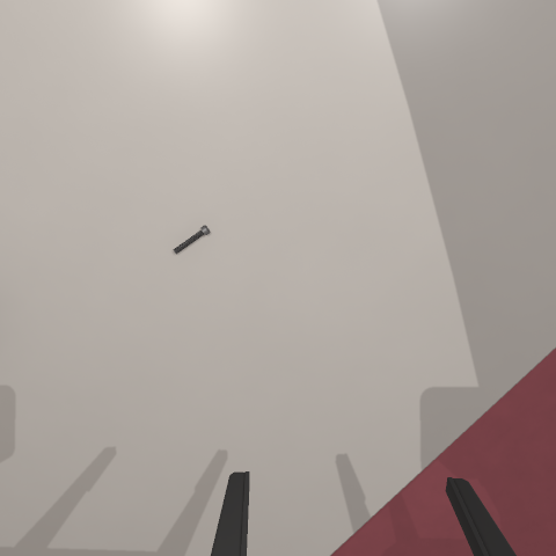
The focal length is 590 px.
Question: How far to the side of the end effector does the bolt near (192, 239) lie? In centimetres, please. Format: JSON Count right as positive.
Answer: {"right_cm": -7.0}

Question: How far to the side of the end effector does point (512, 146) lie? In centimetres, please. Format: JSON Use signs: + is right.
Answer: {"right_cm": 12.9}

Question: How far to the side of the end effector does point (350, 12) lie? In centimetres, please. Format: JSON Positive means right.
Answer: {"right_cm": 2.6}

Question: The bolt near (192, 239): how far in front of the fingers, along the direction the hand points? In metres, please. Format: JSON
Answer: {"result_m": 0.227}

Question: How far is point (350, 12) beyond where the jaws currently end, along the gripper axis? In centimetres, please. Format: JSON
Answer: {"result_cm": 23.7}

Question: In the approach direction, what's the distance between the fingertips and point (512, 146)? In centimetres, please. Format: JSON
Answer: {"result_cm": 23.4}

